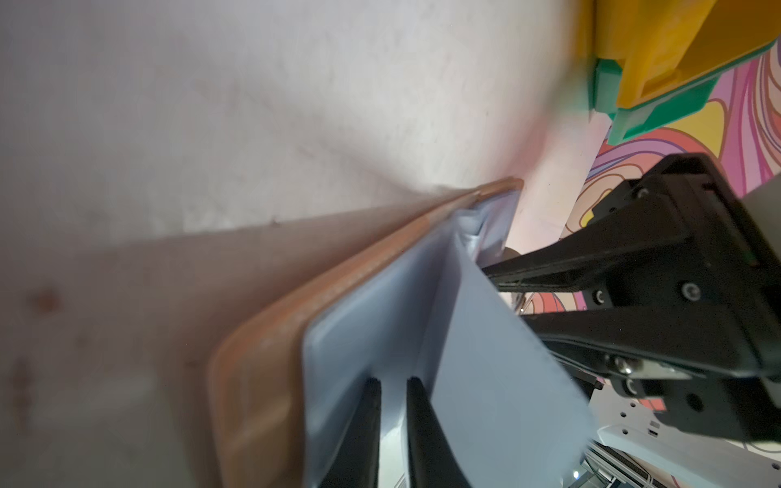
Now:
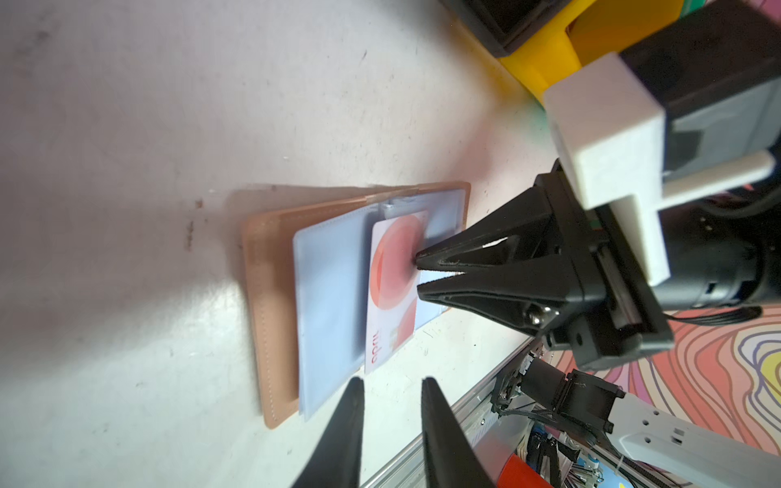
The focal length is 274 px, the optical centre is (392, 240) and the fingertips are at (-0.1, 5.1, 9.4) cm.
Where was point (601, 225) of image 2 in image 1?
[756, 258]
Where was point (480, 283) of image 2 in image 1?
[581, 332]
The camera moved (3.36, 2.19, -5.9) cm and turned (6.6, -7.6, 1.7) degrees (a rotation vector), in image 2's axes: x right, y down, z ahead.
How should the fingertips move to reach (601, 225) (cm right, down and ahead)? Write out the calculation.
Match in image 1: (756, 258)
Lens distortion: small
With the camera's turn undone = (756, 258) rotated by (-6.6, 7.6, -1.7) degrees = (887, 284)
Shift in x = 887 - 601 = 286 px
Pixels from centre = 887 - 392 = 495 px
Depth = (focal length * move right - pixels from centre * move ahead) / shift = (274 * 3.36 - 495 * (-5.9)) / 286 = (920.64 - (-2920.5)) / 286 = 3841.14 / 286 = 13.4 cm
Right of the camera = (x - centre x) * depth / focal length = (601 - 392) * 13.4 / 274 = 10.2 cm
Down from the camera = (y - centre y) * depth / focal length = (225 - 240) * 13.4 / 274 = -0.7 cm
From the fingertips = (right, down, depth) - fingertips = (10.2, -0.7, 13.4) - (-0.1, 5.1, 9.4) = (10.3, -5.8, 4.0) cm
Would closing now pinch that exact spot? no
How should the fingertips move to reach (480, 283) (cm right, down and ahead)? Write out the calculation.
Match in image 1: (581, 332)
Lens distortion: small
With the camera's turn undone = (581, 332) rotated by (-6.6, 7.6, -1.7) degrees = (656, 375)
Shift in x = 656 - 480 = 176 px
Pixels from centre = 656 - 392 = 264 px
Depth = (focal length * move right - pixels from centre * move ahead) / shift = (274 * 3.36 - 264 * (-5.9)) / 176 = (920.64 - (-1557.6)) / 176 = 2478.24 / 176 = 14.1 cm
Right of the camera = (x - centre x) * depth / focal length = (480 - 392) * 14.1 / 274 = 4.5 cm
Down from the camera = (y - centre y) * depth / focal length = (283 - 240) * 14.1 / 274 = 2.2 cm
From the fingertips = (right, down, depth) - fingertips = (4.5, 2.2, 14.1) - (-0.1, 5.1, 9.4) = (4.6, -2.9, 4.7) cm
Would closing now pinch that exact spot? no
